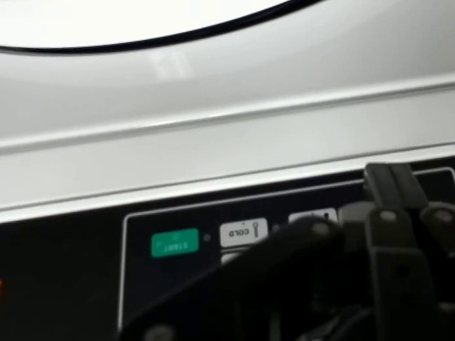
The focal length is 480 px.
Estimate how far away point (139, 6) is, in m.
0.30
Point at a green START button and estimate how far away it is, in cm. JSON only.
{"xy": [175, 242], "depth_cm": 23.7}
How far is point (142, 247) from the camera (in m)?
0.24
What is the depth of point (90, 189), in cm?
25.7
